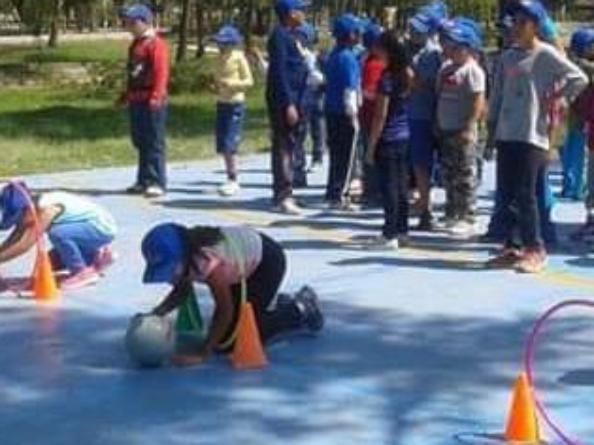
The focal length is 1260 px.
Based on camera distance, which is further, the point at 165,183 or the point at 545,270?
the point at 165,183

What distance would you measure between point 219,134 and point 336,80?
2056 millimetres

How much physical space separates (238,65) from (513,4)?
13.2 ft

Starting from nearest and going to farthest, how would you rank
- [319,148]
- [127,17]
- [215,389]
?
[215,389] → [127,17] → [319,148]

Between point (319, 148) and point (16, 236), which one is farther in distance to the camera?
point (319, 148)

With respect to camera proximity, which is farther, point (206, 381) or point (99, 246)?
point (99, 246)

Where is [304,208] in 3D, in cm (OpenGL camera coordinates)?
(7, 13, -1175)

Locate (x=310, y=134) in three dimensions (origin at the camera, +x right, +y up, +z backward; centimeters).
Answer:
(16, 106, -1533)

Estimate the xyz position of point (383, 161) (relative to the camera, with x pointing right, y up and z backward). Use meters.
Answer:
(0.67, 0.47, -9.68)

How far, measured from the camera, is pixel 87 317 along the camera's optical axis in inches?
299

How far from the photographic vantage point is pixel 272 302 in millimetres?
6892

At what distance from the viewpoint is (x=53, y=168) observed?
14956 mm

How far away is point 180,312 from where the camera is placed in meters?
6.61

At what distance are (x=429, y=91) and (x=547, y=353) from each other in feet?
12.1

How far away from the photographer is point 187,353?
6527mm

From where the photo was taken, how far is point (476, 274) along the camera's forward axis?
344 inches

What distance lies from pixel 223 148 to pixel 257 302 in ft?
19.6

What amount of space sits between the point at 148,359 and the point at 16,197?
209cm

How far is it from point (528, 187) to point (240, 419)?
11.8ft

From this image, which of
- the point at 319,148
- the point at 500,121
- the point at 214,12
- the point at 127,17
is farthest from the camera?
the point at 214,12

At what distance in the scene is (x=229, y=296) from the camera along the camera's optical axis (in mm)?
6302

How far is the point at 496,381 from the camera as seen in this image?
6.20 m

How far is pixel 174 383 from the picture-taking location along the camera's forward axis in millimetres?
6200
